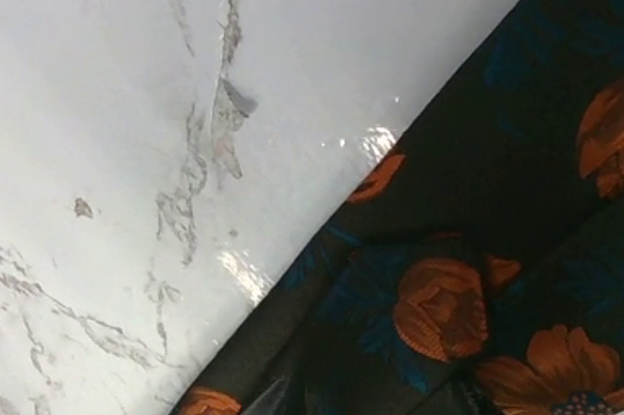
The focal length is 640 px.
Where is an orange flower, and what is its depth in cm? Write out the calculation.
Pixel: (438, 312)
Endpoints: (394, 309), (484, 309)
Size in pixels = 484 - 394 = 90 px
Real size ≈ 1.9 cm
Depth = focal length × real size / size in pixels = 640 × 1.9 / 90 = 13.5 cm
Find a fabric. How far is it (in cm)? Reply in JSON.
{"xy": [510, 252], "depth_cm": 12.9}
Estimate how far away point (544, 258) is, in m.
0.126
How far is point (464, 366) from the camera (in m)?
0.141
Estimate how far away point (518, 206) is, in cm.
12.3
